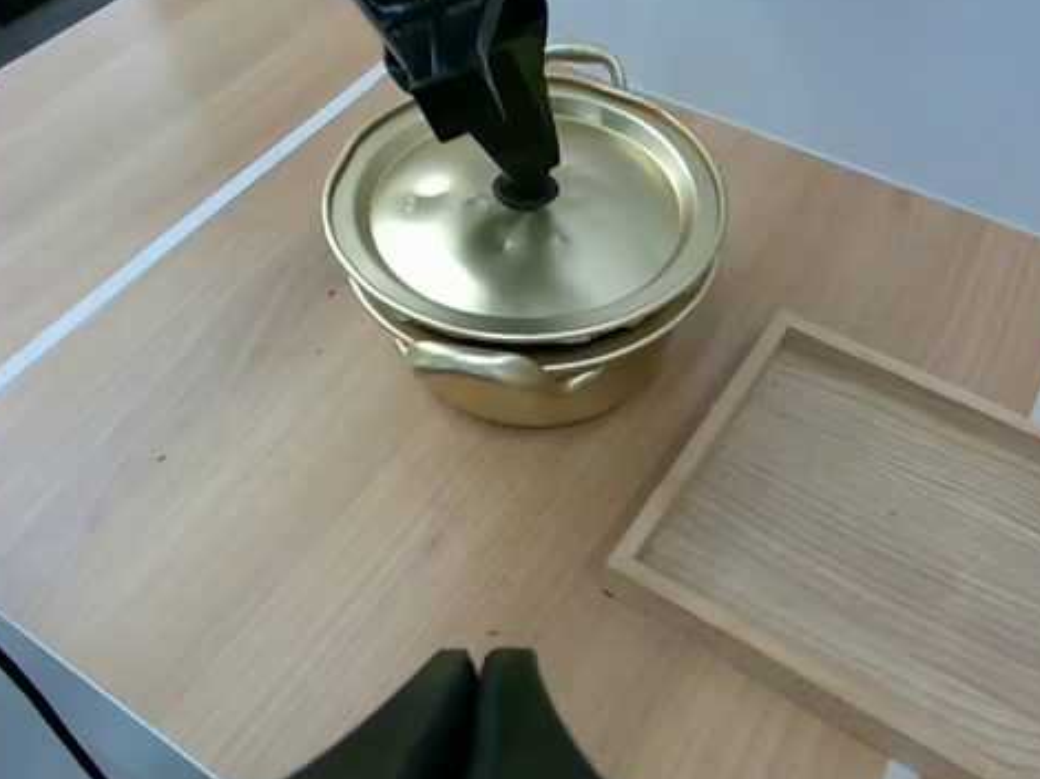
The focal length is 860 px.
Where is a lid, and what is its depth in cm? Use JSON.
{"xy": [585, 266], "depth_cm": 35.4}
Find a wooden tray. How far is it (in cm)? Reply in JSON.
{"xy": [906, 554], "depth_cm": 35.5}
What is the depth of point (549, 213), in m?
0.36
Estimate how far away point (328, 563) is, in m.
0.36
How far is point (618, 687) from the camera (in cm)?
33.4
